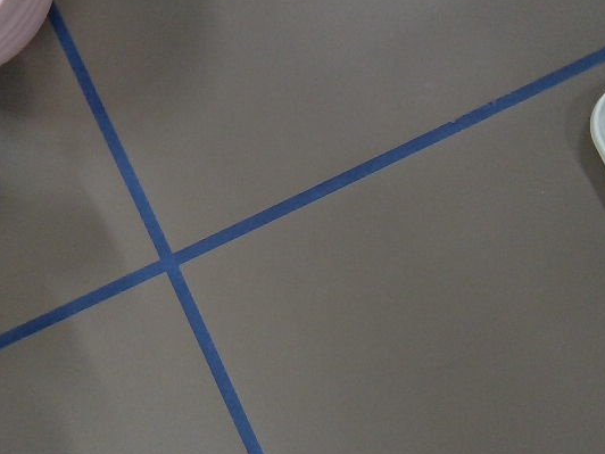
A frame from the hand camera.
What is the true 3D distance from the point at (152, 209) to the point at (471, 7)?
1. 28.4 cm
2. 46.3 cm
1. 28.4 cm
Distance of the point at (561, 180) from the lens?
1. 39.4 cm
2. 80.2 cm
1. 39.4 cm
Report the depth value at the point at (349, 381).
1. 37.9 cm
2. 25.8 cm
1. 37.9 cm
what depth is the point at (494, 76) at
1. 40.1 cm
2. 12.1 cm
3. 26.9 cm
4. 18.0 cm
1. 40.1 cm
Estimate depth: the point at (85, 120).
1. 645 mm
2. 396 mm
2. 396 mm
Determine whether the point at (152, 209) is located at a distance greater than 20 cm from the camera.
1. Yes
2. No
1. Yes
